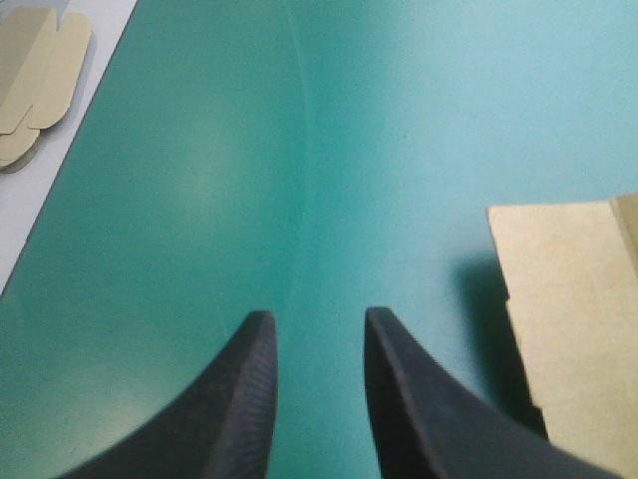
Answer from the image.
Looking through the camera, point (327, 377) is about 31.1 cm away.
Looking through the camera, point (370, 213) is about 36.0 cm away.
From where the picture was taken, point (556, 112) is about 39.2 cm away.
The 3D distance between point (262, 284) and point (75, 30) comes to 30.8 cm.
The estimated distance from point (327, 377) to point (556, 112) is 27.1 cm.
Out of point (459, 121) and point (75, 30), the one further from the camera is point (75, 30).
